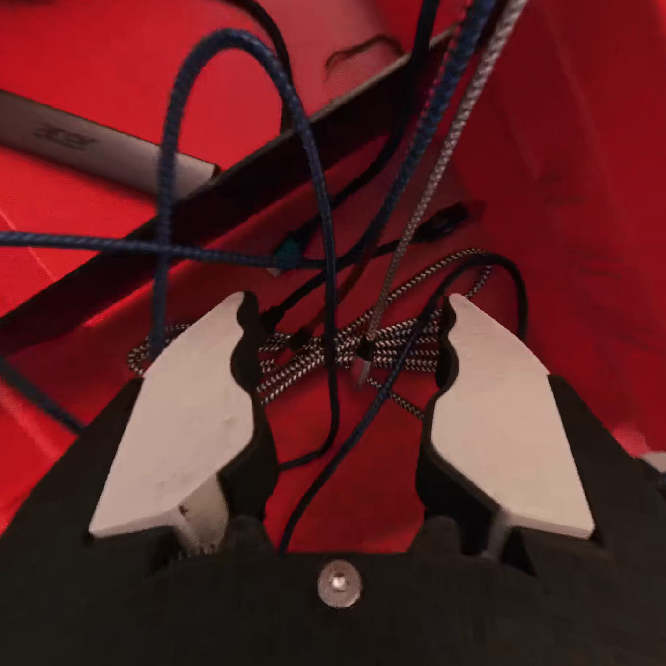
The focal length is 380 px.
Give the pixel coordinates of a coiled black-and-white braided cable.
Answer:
[393,345]

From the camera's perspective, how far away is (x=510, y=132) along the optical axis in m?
0.110

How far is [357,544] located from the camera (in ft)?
0.678

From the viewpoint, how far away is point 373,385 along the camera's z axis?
168 millimetres

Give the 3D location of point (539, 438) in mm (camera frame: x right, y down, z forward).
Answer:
(41, 21, 73)

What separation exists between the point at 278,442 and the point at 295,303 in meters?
0.074

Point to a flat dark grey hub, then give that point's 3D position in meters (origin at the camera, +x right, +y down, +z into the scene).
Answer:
(47,134), at (-0.114, -0.080, 0.155)

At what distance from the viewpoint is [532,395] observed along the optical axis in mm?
82

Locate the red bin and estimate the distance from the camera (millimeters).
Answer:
(607, 163), 84 millimeters

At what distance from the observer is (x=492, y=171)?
0.132 m

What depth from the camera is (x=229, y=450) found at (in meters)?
0.074

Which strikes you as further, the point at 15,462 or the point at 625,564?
the point at 15,462

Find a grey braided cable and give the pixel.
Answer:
[461, 123]

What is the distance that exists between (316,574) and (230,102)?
0.169 m

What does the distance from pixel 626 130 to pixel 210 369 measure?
0.106 m

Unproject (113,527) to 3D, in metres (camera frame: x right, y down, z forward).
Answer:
(-0.035, 0.031, 0.063)

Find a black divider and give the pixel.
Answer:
(242, 183)

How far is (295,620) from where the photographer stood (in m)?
0.048

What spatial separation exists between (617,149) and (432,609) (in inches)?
3.77

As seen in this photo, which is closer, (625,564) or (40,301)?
(625,564)

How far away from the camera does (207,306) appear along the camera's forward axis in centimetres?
18.0
